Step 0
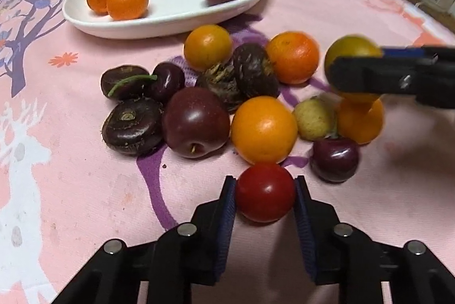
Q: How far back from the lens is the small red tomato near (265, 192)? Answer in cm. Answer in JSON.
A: {"value_cm": 10.2}
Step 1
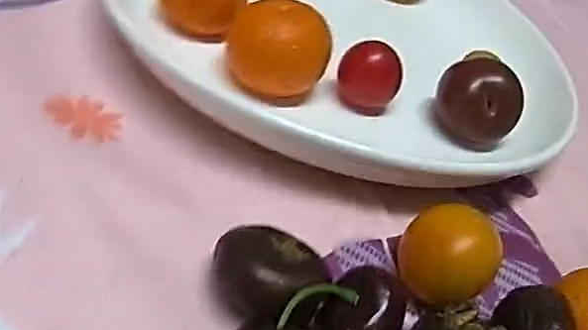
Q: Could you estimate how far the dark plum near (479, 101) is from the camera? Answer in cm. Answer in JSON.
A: {"value_cm": 24.9}
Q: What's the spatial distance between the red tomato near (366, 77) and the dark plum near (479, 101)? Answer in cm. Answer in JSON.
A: {"value_cm": 5.1}
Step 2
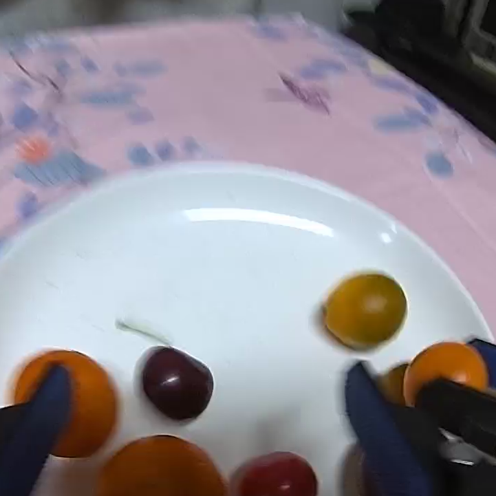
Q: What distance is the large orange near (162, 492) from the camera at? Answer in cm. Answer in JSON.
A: {"value_cm": 11.7}
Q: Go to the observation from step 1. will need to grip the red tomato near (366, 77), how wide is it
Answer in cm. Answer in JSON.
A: {"value_cm": 2.8}
